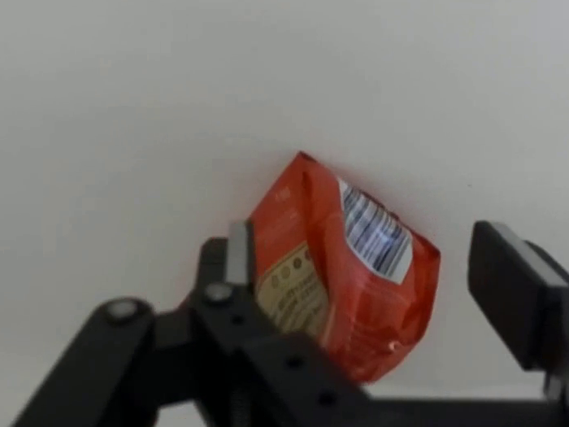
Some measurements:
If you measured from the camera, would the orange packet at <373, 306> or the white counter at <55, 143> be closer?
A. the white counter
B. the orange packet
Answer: B. the orange packet
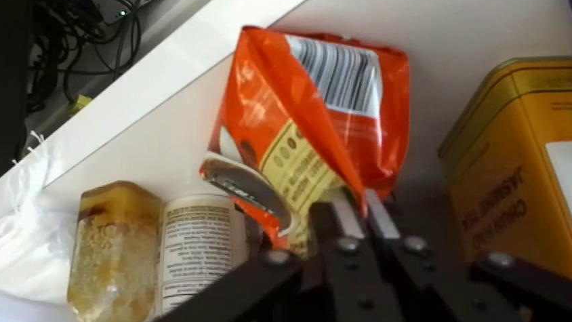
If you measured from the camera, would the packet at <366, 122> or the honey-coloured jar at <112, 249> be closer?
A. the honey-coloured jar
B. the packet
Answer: B. the packet
